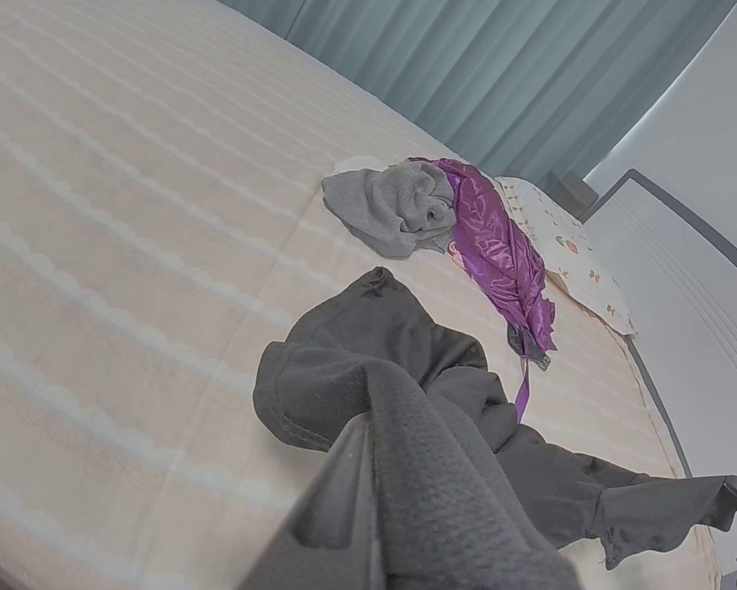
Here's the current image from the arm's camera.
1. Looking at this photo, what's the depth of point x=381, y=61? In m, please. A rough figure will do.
1.32 m.
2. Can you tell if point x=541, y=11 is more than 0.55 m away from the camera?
Yes.
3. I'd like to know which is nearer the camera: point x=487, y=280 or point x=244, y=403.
Point x=244, y=403.
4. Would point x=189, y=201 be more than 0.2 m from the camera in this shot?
Yes.
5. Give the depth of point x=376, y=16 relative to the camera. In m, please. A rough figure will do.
1.19 m.
